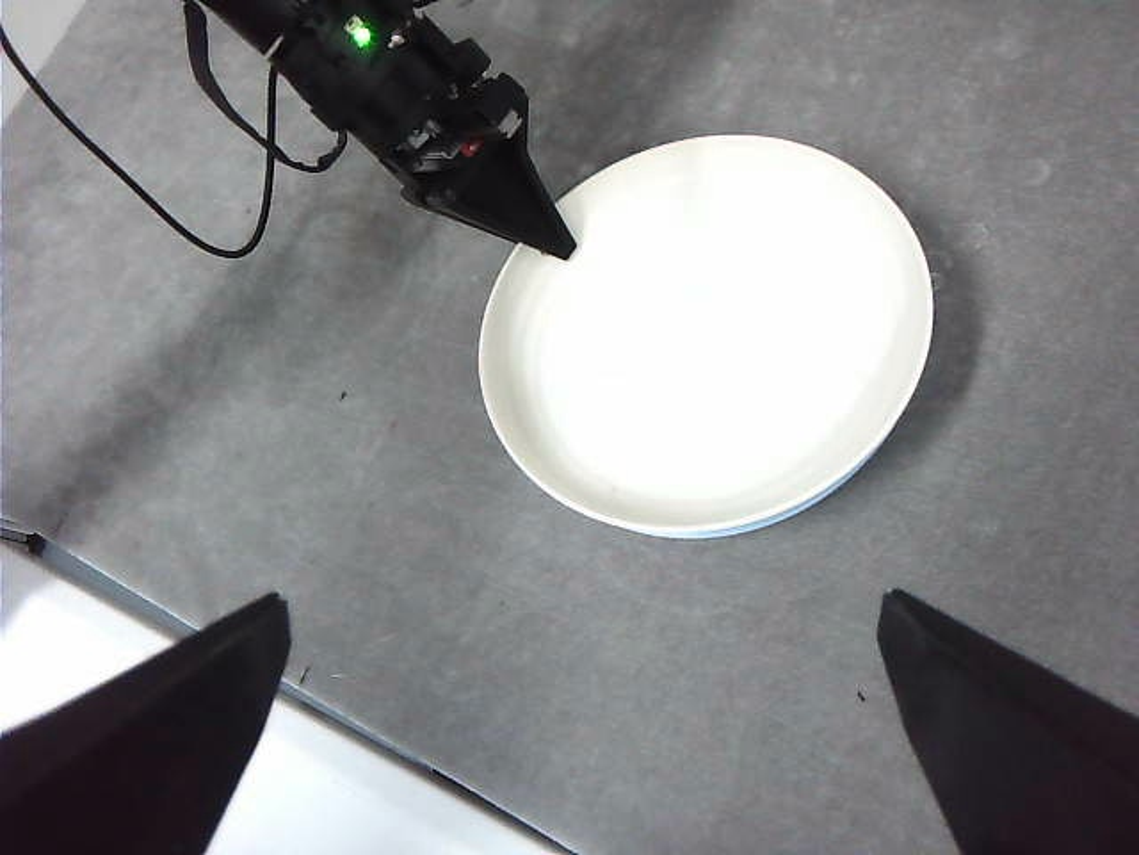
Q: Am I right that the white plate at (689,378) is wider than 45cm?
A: No.
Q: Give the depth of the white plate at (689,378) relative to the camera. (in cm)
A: 39.2
